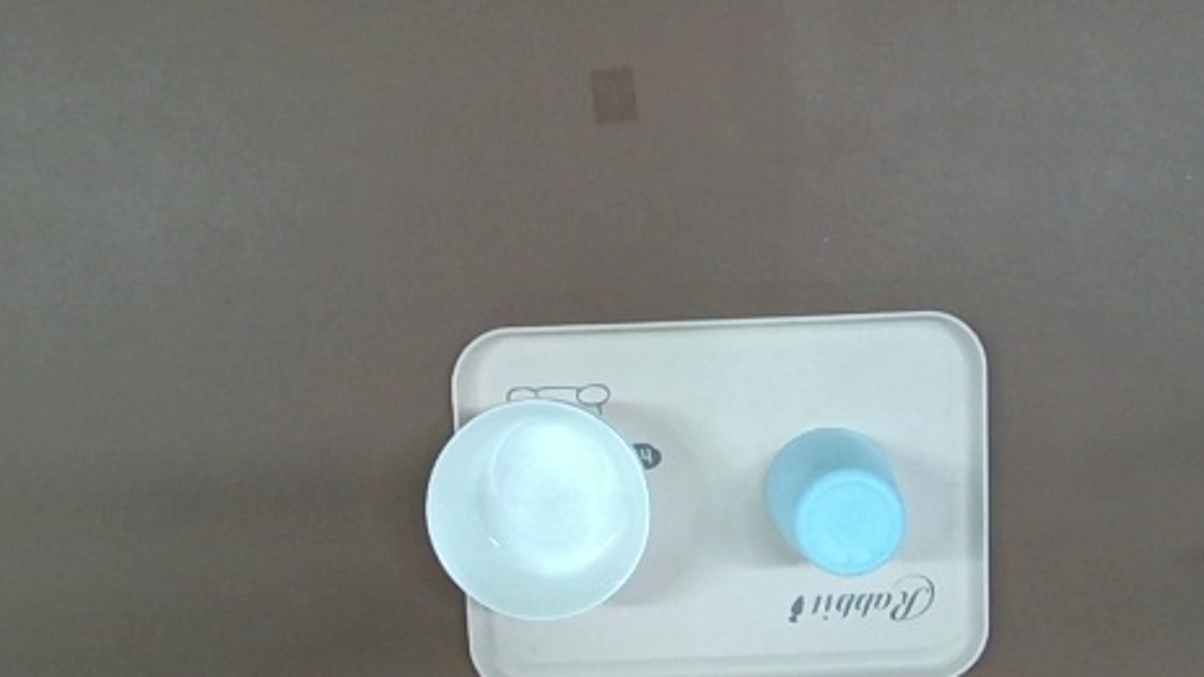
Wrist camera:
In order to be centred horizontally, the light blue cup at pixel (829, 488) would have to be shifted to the left.
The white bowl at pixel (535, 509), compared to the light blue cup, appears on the left side in the image.
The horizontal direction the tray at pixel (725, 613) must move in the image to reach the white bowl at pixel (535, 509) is left.
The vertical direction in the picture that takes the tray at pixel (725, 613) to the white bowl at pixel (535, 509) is up.
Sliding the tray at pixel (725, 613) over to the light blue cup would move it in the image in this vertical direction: up.
